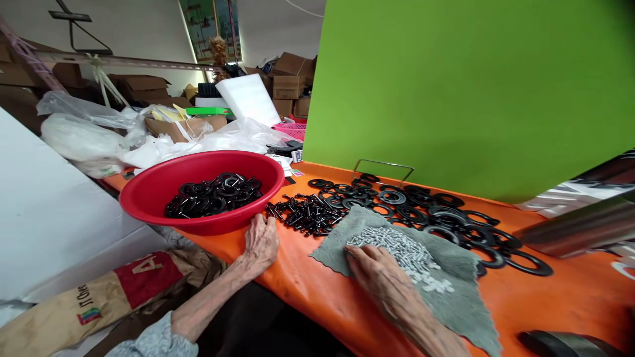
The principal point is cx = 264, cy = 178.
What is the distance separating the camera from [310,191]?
0.482m

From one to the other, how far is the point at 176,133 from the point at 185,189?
0.405 meters

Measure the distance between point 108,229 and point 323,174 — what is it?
832 mm

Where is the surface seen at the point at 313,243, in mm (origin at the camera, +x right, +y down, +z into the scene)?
(105, 182, 329)

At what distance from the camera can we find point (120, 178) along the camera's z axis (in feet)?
2.082

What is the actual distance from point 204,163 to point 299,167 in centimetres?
35.8

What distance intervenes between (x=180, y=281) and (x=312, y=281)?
0.560 meters

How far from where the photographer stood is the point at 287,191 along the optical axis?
1.608 feet

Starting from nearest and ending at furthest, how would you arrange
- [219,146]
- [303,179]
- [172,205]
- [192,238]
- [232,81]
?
[192,238] → [172,205] → [303,179] → [219,146] → [232,81]

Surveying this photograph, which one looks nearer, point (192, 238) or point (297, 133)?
point (192, 238)

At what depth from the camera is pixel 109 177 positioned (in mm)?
620

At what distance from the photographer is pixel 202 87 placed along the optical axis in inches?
32.60

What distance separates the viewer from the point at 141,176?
37.9 centimetres

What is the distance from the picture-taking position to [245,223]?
35.1cm

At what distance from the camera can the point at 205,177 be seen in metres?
0.527

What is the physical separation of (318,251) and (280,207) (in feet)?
0.490

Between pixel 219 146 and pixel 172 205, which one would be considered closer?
pixel 172 205

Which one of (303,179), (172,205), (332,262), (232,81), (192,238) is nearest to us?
(332,262)

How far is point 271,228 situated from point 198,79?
4456mm

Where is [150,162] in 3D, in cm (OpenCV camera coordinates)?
(-45.7, -8.5, 62.1)

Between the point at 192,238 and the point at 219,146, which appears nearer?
the point at 192,238

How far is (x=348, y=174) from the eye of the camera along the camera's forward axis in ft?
1.906

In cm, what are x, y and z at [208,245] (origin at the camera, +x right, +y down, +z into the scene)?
(-12.5, 19.8, 34.3)
